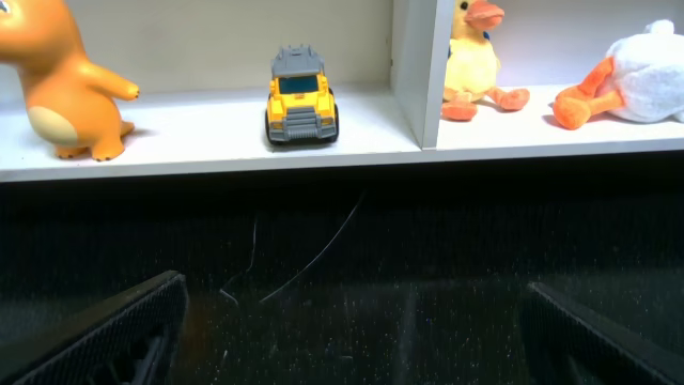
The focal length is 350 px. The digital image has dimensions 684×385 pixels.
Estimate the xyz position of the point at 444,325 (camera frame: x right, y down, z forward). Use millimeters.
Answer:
(82, 99, 257)

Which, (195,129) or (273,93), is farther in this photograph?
(195,129)

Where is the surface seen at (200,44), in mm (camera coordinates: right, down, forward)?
(-163, -181, 419)

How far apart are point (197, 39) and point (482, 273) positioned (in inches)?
16.02

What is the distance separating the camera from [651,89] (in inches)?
11.56

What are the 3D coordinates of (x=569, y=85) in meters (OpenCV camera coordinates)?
(0.274, -0.126, 0.400)

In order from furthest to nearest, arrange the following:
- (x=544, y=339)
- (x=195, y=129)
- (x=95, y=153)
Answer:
(x=195, y=129) → (x=95, y=153) → (x=544, y=339)

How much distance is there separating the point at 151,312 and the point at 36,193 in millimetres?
496

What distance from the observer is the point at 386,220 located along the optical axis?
36.5 centimetres

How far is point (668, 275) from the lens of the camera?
0.286 m

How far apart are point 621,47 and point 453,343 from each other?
30.0 centimetres

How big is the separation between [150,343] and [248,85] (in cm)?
40.9

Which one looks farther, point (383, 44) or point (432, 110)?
point (383, 44)

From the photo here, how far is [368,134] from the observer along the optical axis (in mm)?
319

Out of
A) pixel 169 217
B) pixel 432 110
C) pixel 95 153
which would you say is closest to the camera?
pixel 432 110

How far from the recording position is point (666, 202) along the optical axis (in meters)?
0.366

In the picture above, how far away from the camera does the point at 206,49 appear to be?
42.4 centimetres

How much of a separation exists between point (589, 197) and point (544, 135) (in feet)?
0.450

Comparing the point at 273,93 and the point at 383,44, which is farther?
the point at 383,44

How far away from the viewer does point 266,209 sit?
39.2cm

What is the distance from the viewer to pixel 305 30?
0.412 m

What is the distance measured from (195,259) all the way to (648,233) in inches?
17.05

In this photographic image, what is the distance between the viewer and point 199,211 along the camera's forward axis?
39.4 cm
